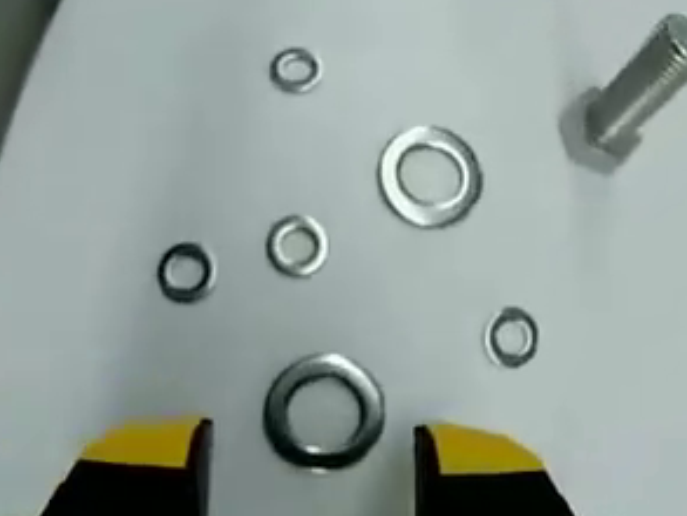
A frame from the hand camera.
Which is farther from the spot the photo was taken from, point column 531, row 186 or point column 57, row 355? point column 531, row 186
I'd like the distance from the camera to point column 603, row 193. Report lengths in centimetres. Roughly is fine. 17 centimetres
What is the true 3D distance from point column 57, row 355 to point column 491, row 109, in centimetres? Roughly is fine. 18 centimetres
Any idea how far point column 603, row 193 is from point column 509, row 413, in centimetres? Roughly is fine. 9 centimetres
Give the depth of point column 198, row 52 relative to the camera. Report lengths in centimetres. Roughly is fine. 17 centimetres
